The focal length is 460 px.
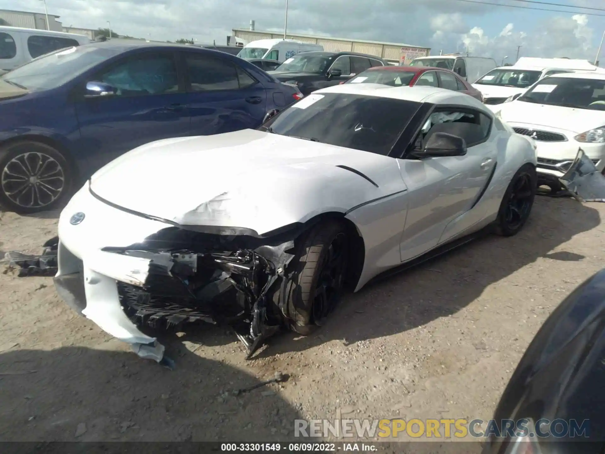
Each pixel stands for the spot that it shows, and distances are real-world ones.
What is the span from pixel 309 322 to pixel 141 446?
1101mm

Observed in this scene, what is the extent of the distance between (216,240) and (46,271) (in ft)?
5.18

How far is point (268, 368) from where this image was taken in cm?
256

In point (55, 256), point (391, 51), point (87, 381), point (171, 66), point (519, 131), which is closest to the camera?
point (87, 381)

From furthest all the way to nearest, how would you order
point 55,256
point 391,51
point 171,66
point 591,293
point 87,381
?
point 391,51 > point 171,66 > point 55,256 > point 87,381 > point 591,293

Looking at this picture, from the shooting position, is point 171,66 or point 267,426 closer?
point 267,426

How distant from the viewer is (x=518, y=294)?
3.63 meters

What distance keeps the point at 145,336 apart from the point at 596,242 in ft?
15.4

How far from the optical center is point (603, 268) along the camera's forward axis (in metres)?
2.16

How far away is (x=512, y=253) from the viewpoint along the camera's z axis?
4418 mm

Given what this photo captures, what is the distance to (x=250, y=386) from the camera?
95.3 inches

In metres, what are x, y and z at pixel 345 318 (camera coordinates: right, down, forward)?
(0.29, 0.62, 3.07)

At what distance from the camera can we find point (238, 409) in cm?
228

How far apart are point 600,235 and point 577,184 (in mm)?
796

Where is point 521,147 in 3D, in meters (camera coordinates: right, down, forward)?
(2.20, -0.80, 4.57)

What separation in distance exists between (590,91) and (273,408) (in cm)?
766

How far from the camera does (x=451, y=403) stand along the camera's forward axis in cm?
244

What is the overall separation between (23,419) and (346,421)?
153cm

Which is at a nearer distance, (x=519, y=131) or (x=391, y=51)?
(x=519, y=131)

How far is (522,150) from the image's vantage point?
4.54 metres

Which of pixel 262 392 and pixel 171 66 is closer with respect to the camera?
pixel 262 392

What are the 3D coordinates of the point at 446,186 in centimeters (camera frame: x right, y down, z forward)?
(111, -31, 352)

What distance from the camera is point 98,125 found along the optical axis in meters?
4.71
